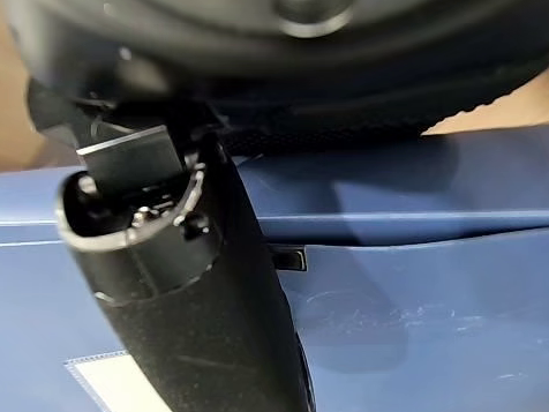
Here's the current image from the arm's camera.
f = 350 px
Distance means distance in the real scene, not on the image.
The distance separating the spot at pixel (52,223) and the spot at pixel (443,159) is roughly 99 millimeters.
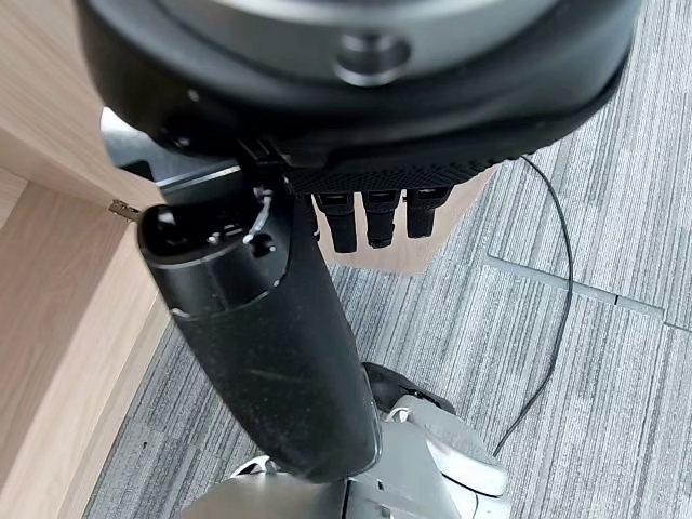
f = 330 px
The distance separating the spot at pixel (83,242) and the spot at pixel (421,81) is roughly 592 millimeters.
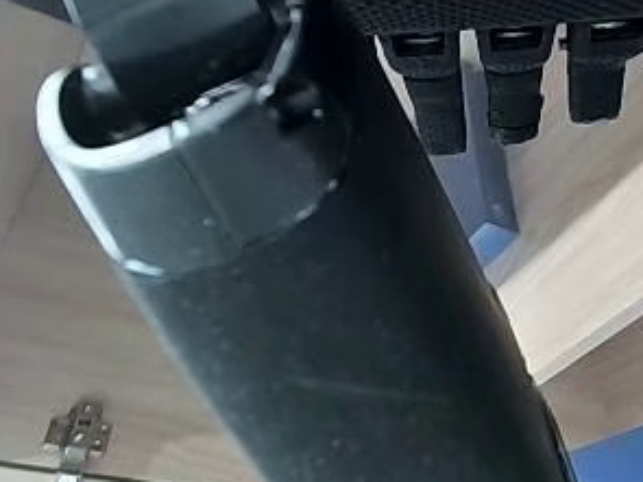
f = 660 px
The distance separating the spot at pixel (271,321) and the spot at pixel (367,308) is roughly 10 millimeters.
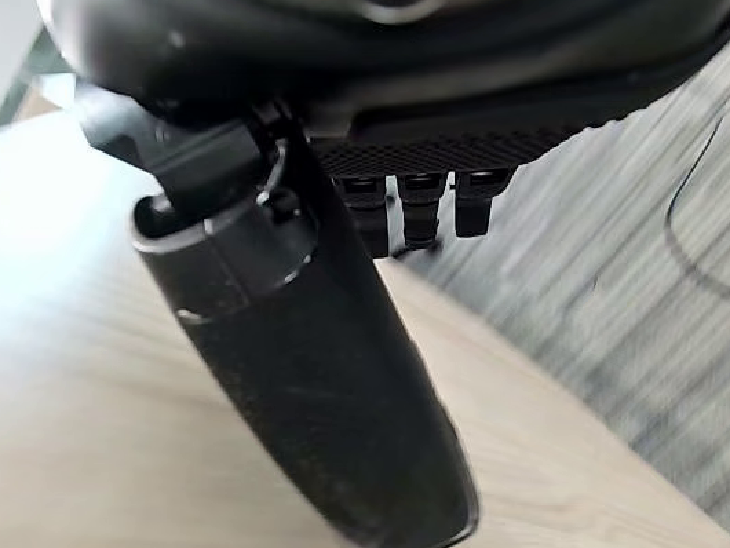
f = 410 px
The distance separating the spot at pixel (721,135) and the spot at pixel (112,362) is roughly 844 millimeters.
